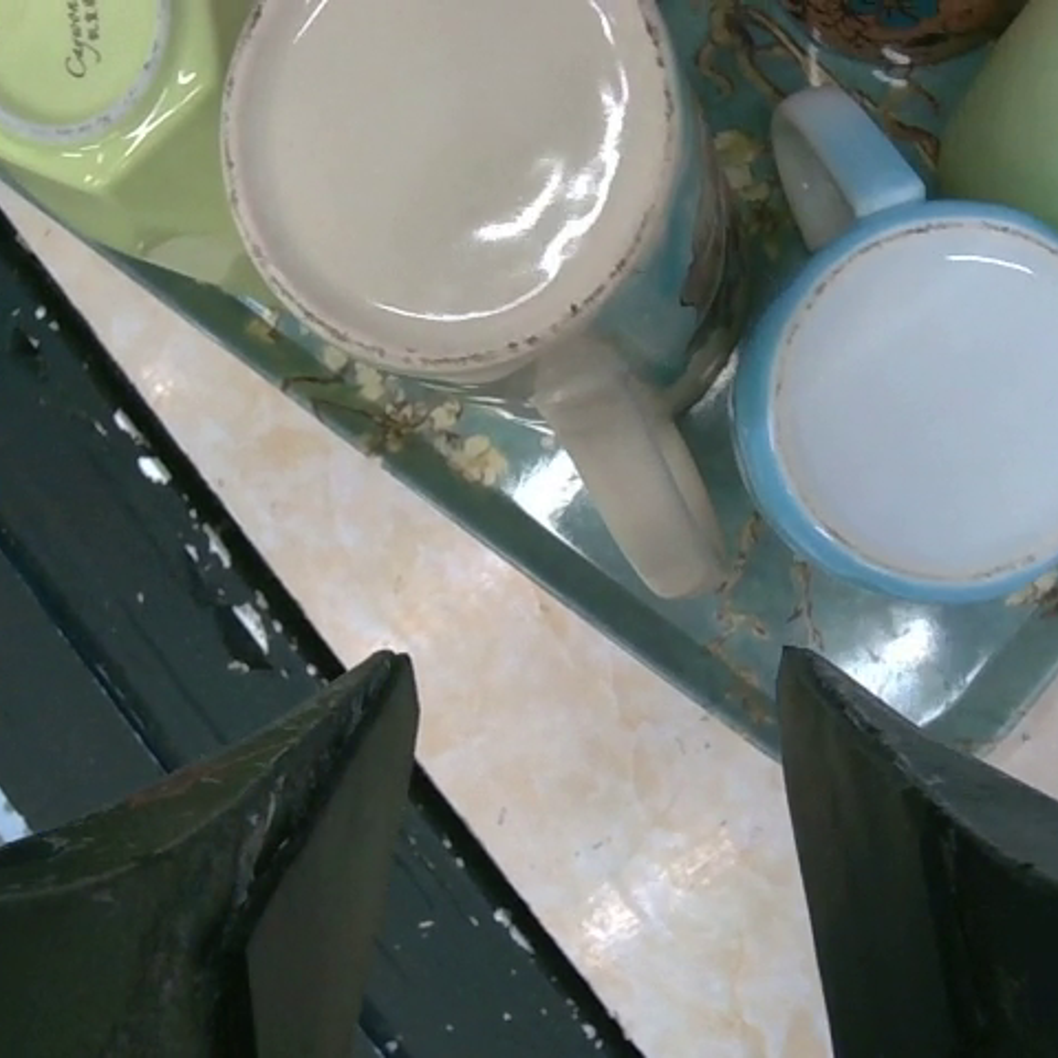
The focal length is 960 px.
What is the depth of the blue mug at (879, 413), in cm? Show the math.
Actual size ≈ 7.8 cm
Endpoints: (791, 547), (1012, 213)
Size in the image = √((1012 - 791)² + (547 - 213)²) = 400 px
Distance = focal length × actual size / size in the image = 960 × 7.8 / 400 = 18.7 cm
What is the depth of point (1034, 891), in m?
0.06
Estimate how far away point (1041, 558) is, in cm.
18.7
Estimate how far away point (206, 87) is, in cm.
18.4
